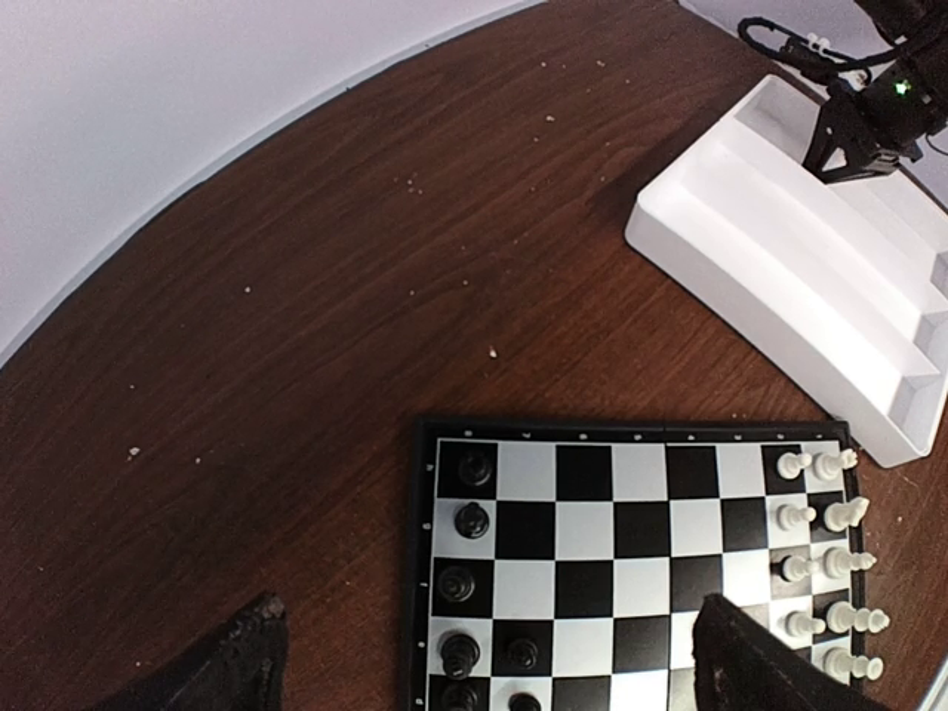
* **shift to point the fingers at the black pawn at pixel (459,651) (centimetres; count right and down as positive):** -1.6, 13.5
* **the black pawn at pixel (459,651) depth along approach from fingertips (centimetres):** 8.4
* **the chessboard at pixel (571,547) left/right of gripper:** right
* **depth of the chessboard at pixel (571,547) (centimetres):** 24.9
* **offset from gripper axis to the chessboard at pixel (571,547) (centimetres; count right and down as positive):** 4.1, 10.0
